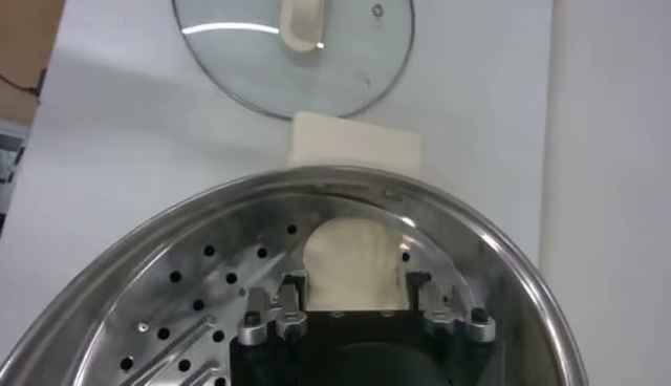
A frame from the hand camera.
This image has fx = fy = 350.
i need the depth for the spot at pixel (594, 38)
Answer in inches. 17.6 inches.
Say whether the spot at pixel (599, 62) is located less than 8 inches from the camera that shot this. No.
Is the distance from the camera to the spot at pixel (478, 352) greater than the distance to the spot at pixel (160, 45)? No.
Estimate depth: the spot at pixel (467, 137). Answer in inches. 16.5 inches.
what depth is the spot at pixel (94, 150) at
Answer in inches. 13.4 inches.
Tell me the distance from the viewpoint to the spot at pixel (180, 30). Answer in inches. 14.8 inches.
